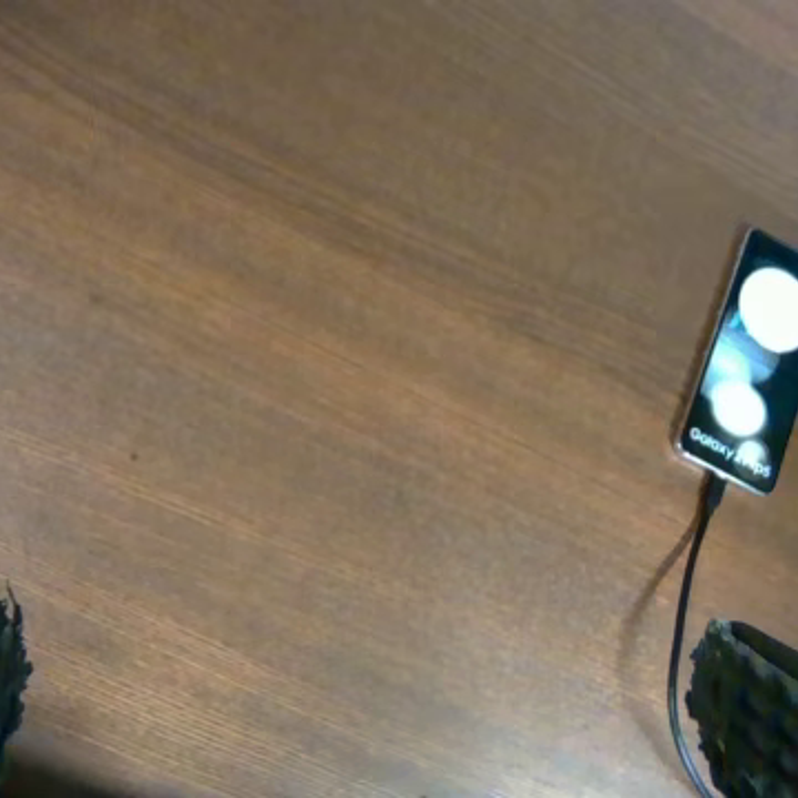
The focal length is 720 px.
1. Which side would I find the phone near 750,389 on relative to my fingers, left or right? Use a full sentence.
From the hand's current position, the phone near 750,389 is to the right.
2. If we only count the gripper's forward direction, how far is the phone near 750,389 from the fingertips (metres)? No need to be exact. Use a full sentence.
The phone near 750,389 lies ahead of the gripper tips, along the gripper axis, by 0.34 metres.
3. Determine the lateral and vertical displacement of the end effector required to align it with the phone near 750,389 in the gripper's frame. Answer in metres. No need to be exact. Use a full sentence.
The sideways and vertical offset from the gripper's axis to the phone near 750,389 is 0.24 metres right and 0.12 metres down.
